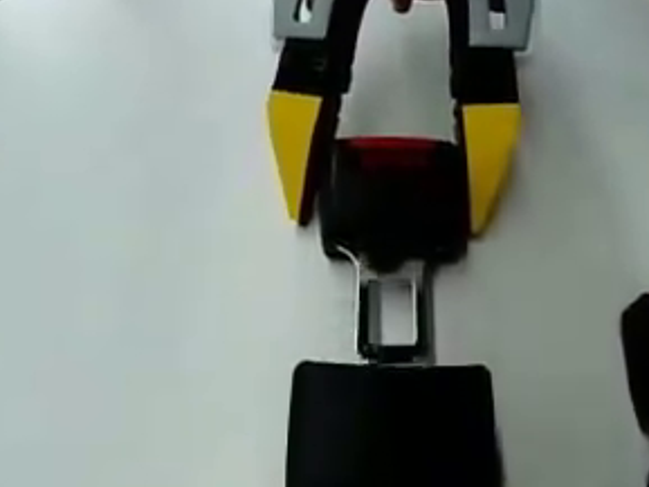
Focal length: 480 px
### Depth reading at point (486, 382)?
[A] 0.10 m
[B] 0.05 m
[A]

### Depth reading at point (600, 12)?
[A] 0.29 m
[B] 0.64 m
[A]

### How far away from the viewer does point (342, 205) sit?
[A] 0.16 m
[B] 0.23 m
[A]

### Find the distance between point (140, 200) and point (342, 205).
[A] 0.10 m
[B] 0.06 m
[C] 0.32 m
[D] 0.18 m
[A]

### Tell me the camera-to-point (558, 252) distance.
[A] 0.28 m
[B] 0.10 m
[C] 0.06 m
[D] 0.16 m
[D]

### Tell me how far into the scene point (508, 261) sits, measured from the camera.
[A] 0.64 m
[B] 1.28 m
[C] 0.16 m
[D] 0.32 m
[C]

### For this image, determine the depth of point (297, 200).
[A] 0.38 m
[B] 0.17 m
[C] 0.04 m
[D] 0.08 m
[B]

